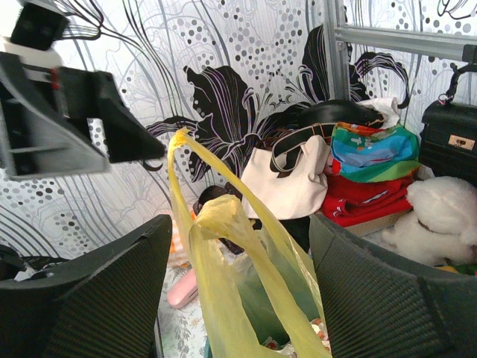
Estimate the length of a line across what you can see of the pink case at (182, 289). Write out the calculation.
True size ≈ 5.9 cm
Endpoints: (176, 282), (191, 298)
Size in pixels = √((191 - 176)² + (298 - 282)²) = 22 px
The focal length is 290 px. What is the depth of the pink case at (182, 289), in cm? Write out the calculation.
Distance from the camera = focal length · true size / size in pixels = 290 · 5.9 / 22 = 77.8 cm
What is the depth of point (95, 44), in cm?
61.2
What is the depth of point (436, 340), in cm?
5.7
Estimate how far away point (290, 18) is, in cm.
73.3
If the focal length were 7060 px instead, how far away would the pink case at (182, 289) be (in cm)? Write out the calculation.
Distance from the camera = focal length · true size / size in pixels = 7060 · 5.9 / 22 = 1893.4 cm
